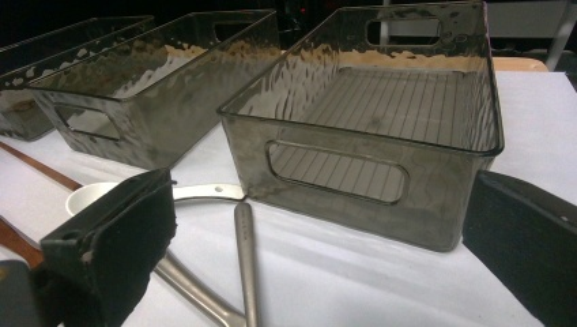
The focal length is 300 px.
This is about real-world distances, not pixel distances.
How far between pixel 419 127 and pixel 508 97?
111 mm

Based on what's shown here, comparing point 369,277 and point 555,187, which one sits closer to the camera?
point 369,277

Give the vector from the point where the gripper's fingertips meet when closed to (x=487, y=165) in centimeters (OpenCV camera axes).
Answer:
(7.9, -0.5, 1.7)

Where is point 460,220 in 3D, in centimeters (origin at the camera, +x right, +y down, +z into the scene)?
(9.1, 3.0, 15.6)

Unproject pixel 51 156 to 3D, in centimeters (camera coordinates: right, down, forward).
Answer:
(-26.2, -0.8, 32.4)

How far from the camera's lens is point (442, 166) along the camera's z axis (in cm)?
13.8

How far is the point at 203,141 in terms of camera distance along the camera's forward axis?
307 mm

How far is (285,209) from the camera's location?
21.8 centimetres

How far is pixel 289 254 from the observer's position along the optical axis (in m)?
0.190

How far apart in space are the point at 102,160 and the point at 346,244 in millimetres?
260

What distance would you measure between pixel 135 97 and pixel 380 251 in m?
0.209

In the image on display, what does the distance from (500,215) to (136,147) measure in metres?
0.265

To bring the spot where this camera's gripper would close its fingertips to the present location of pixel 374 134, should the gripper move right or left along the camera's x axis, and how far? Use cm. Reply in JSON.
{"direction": "right", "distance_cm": 3.4}

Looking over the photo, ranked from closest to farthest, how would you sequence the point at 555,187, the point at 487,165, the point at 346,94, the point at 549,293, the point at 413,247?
the point at 549,293 < the point at 487,165 < the point at 413,247 < the point at 555,187 < the point at 346,94

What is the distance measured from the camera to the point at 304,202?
0.203m

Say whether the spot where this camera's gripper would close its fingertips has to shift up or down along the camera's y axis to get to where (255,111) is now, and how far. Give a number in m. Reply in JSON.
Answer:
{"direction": "up", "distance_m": 0.046}

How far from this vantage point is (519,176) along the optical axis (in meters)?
0.215

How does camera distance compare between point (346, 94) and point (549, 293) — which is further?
point (346, 94)

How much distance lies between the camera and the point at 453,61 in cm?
34.1

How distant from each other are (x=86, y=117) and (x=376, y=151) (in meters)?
0.336

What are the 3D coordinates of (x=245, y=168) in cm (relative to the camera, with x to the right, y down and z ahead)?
(-3.0, 0.4, 20.7)

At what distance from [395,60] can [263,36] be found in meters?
0.169

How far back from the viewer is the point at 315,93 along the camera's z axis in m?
0.331

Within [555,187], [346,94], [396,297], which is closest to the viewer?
[396,297]

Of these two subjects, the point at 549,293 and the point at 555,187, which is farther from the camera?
the point at 555,187

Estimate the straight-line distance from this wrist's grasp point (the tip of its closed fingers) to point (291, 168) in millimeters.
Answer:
138

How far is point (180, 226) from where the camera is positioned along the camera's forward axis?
0.220 meters
